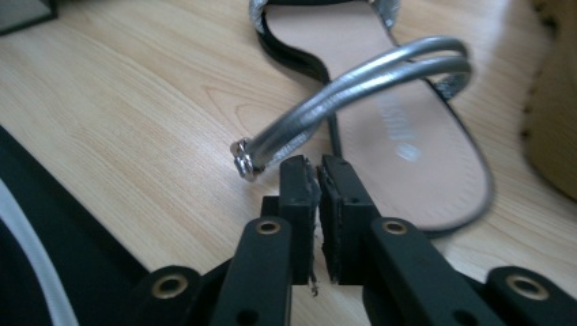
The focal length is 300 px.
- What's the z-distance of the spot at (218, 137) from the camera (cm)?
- That's 17.7 cm.
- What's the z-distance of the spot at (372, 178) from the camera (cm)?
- That's 11.3 cm.
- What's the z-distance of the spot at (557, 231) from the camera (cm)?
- That's 13.9 cm.
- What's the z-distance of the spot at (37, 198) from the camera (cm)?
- That's 16.2 cm.
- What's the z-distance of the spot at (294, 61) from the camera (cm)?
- That's 19.4 cm.
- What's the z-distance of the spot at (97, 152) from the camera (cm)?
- That's 17.6 cm.
